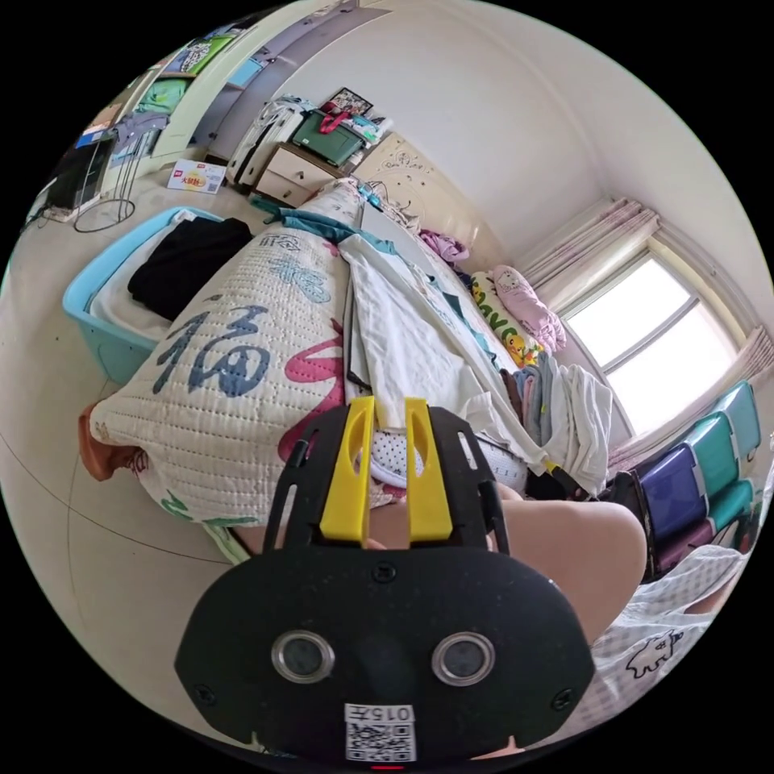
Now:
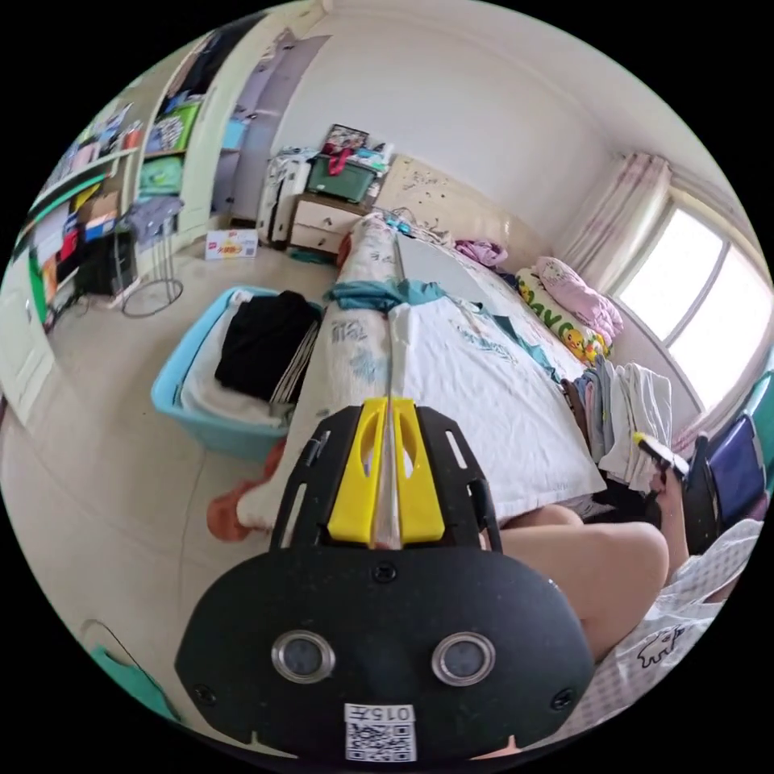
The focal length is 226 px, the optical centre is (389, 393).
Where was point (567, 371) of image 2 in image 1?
[505, 366]
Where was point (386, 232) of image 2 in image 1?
[355, 197]
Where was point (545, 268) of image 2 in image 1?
[502, 275]
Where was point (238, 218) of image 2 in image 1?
[213, 156]
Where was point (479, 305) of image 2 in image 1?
[431, 277]
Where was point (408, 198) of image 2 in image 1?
[388, 176]
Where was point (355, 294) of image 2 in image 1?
[303, 216]
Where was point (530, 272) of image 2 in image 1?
[486, 276]
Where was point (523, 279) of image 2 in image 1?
[478, 281]
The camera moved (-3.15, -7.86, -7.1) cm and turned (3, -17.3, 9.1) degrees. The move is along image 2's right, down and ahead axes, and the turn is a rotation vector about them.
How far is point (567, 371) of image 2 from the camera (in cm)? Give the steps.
Same point in image 1: (505, 366)
Lens distortion: too large to triangulate
Depth by eye ≈ 81.7 cm
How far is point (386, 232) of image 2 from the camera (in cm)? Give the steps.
Same point in image 1: (355, 197)
Lens distortion: too large to triangulate
Depth by eye ≈ 114.4 cm
